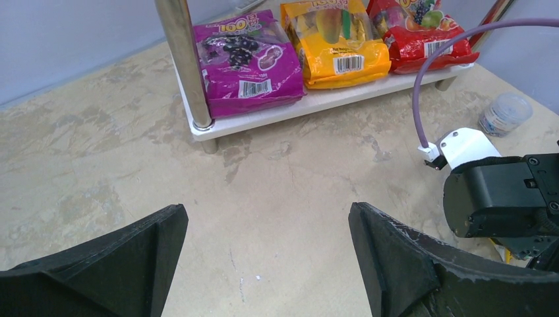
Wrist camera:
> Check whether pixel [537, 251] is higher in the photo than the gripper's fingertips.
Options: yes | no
no
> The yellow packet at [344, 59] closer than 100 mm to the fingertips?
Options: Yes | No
No
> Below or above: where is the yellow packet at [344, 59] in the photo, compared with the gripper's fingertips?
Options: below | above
above
